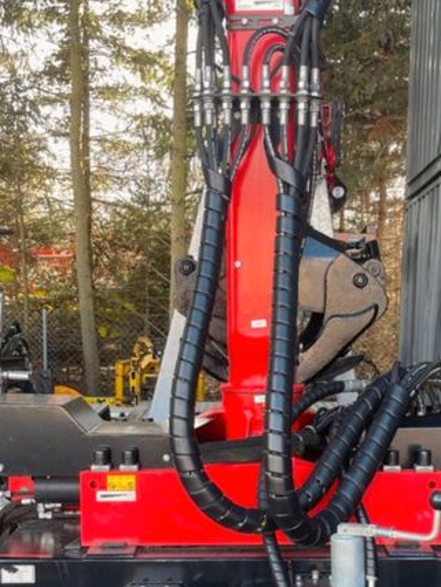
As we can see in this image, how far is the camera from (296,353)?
2.97 meters

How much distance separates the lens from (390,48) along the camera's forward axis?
15.1 m

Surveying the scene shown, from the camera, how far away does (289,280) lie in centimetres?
300

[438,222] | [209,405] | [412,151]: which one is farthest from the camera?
[412,151]

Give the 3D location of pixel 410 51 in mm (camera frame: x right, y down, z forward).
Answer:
(2748, -3448, 13524)

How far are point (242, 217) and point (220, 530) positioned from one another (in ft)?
3.91

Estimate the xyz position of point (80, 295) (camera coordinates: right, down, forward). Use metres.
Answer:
(-2.23, 0.07, 14.86)

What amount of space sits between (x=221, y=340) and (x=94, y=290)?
1181 cm

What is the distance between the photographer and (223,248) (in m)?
3.15

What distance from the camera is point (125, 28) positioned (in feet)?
51.0

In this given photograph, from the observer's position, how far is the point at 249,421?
357 cm

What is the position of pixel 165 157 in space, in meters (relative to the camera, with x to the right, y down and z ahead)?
(-0.86, -2.15, 15.23)

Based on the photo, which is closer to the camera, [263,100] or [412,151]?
[263,100]

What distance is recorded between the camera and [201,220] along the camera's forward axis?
3.46 metres

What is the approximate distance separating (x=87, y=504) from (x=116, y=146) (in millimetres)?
12950

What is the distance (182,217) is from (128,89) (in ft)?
9.29

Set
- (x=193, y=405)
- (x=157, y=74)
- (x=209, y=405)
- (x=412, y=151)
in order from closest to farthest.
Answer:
(x=193, y=405) → (x=209, y=405) → (x=412, y=151) → (x=157, y=74)

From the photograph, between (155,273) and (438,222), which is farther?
(155,273)

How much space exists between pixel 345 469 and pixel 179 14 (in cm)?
1222

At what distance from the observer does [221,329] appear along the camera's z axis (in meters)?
3.87

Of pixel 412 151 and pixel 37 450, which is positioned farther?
pixel 412 151

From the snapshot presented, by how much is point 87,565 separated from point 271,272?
1299mm

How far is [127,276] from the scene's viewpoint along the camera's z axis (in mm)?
15972
